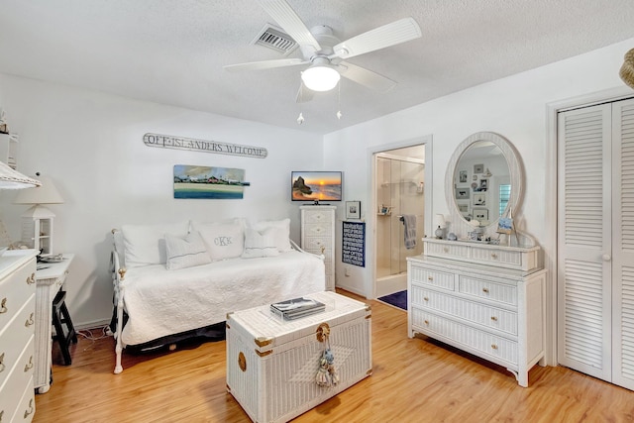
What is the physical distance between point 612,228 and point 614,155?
0.51m

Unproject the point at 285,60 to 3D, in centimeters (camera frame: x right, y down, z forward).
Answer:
(-19, -90, 175)

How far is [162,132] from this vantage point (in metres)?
3.29

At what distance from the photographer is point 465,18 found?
1729mm

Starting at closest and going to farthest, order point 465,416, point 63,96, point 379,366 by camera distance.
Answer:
point 465,416, point 379,366, point 63,96

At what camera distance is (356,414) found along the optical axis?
173 centimetres

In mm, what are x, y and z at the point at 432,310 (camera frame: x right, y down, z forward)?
(1023, 878, 2582)

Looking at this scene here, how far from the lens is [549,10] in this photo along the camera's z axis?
5.43ft

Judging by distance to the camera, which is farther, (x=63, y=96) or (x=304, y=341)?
(x=63, y=96)

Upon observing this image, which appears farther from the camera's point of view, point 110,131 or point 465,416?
point 110,131

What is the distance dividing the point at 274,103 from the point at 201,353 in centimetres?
255

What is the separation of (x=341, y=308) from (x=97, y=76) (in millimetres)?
2852

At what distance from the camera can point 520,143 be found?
2439mm

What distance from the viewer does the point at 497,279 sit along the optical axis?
2.16m

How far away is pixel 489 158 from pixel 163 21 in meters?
2.71

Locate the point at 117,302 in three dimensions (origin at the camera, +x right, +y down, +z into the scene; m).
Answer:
(-1.69, 0.77, 2.46)

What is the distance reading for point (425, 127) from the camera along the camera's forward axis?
124 inches

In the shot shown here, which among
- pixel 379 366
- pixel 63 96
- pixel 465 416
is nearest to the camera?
pixel 465 416

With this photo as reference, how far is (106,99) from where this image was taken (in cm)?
296

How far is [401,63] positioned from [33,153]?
335 cm

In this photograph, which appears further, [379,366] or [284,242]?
[284,242]

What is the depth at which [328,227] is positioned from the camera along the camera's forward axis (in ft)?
13.2

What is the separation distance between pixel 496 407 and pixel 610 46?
2.52 metres
